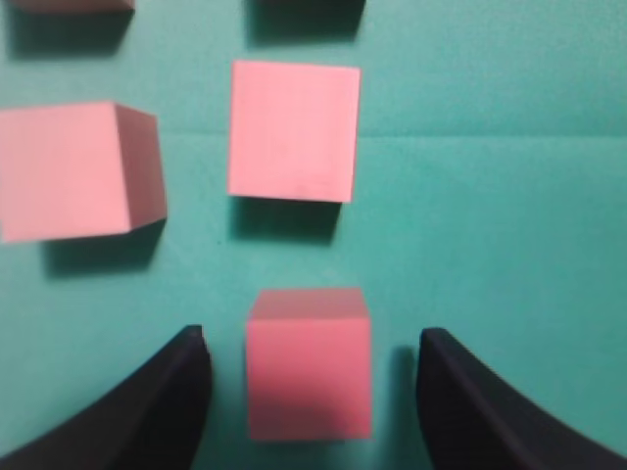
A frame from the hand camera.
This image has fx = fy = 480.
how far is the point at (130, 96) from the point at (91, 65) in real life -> about 1.4 cm
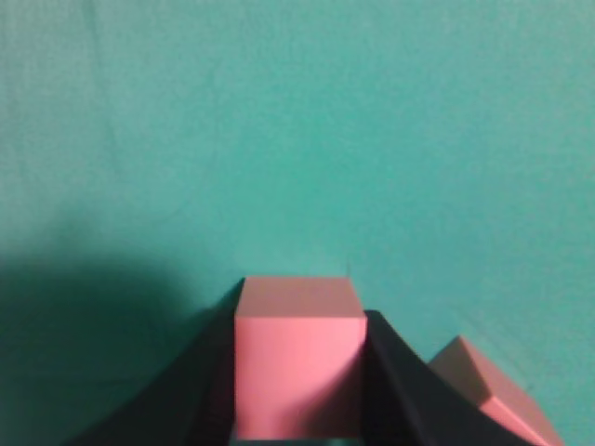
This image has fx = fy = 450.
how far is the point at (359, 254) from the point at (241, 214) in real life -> about 3.5 cm
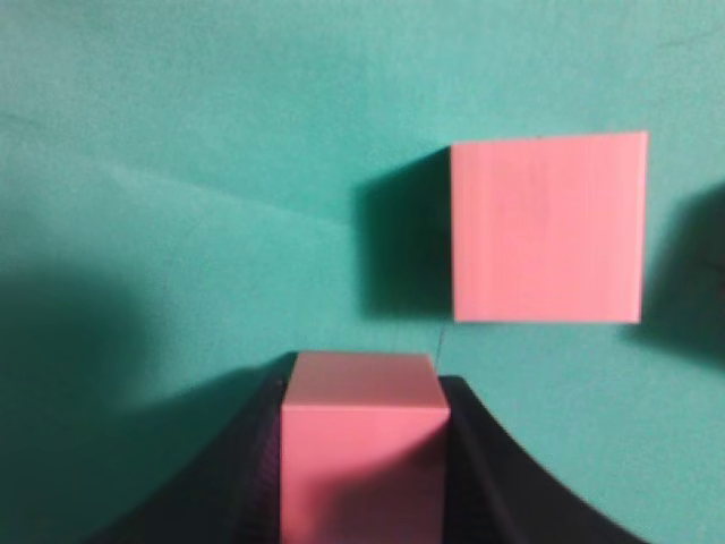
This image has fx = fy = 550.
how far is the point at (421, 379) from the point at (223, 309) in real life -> about 5.3 cm
